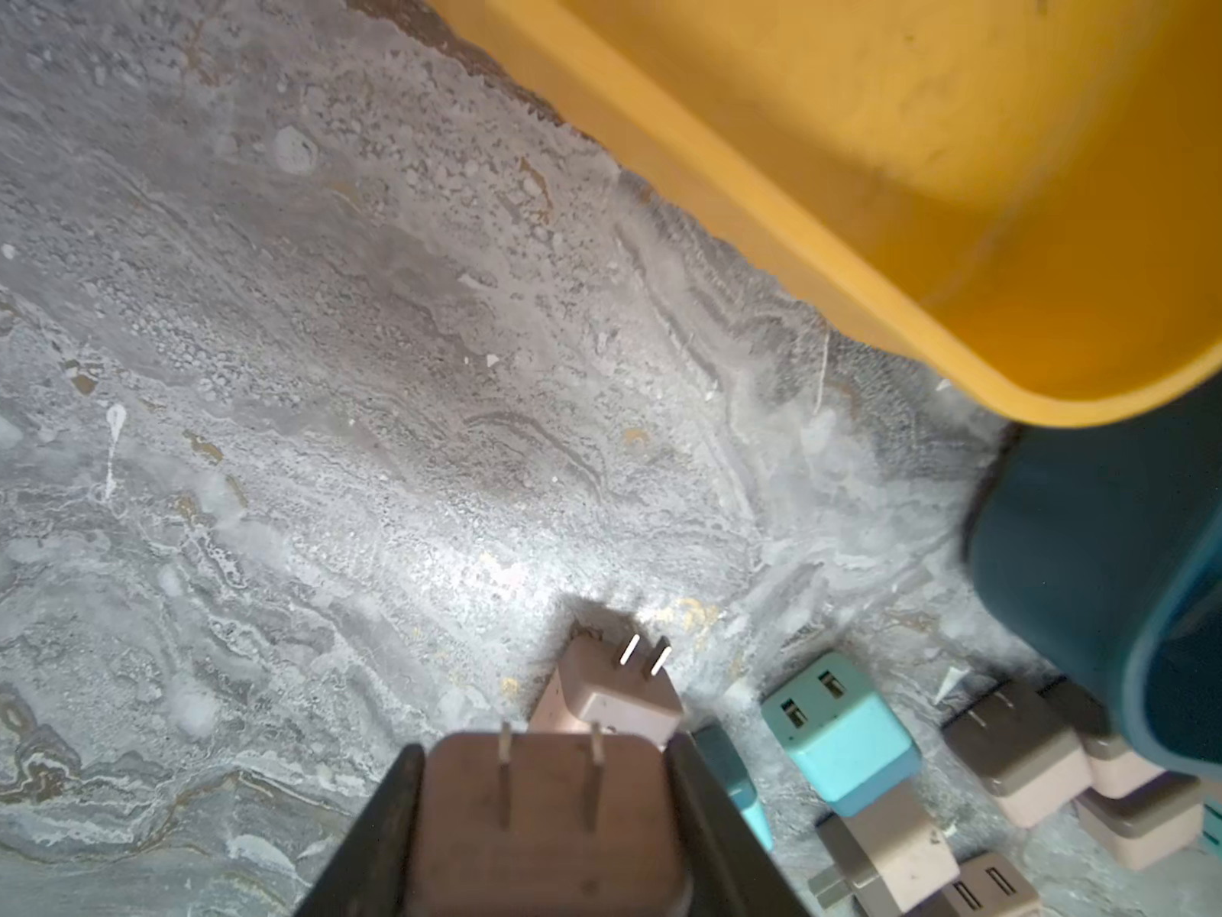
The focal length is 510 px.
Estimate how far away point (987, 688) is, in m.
0.229
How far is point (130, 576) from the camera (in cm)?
16.1
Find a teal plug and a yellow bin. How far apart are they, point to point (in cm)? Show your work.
Teal plug: pixel (841, 733), depth ≈ 18.8 cm
Yellow bin: pixel (1009, 176), depth ≈ 15.4 cm
Difference in the image plane ≈ 17.6 cm
Depth difference = 18.8 - 15.4 = 3.4 cm
Total distance = √(difference in the image plane² + depth difference²) = √(17.6² + 3.4²) = 17.9 cm
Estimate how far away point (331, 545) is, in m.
0.166
